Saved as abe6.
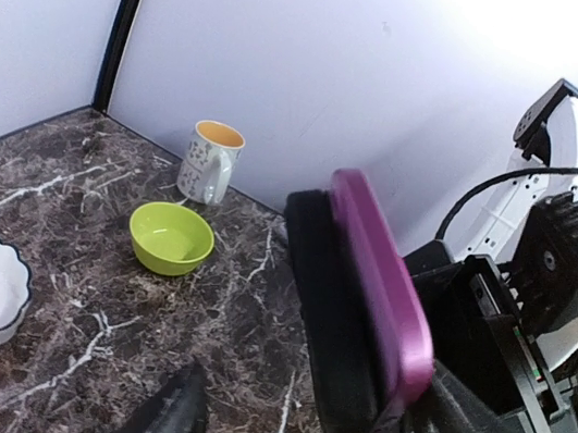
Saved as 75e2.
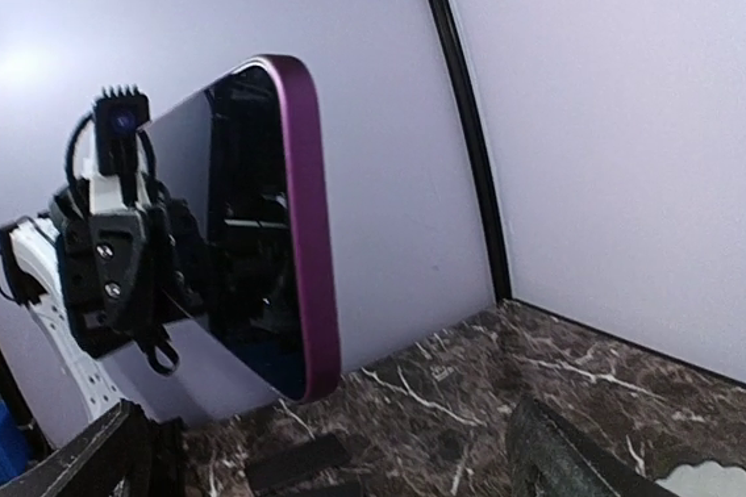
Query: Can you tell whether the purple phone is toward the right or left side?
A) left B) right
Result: A) left
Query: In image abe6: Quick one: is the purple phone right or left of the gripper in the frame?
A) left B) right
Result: B) right
